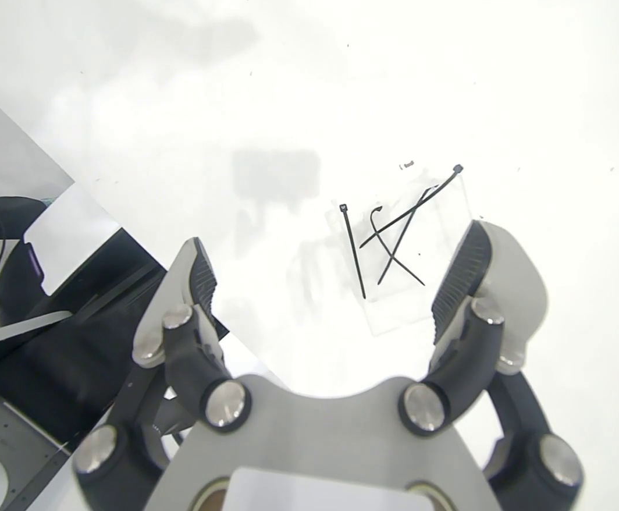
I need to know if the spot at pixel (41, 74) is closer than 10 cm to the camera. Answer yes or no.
no

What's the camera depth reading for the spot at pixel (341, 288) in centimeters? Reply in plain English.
Around 22.9 cm.

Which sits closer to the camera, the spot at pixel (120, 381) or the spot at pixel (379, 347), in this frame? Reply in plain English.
The spot at pixel (379, 347).

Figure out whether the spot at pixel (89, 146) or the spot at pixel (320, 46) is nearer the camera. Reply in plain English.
The spot at pixel (320, 46), by the look of it.

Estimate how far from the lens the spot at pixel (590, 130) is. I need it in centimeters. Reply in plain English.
It's about 17.9 cm away.

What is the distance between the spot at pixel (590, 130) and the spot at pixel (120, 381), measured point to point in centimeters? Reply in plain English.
Just about 79.4 cm.

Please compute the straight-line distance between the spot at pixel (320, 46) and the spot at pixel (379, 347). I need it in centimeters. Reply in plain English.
approx 25.4 cm

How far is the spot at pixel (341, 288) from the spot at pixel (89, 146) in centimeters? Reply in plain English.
It's about 23.1 cm.

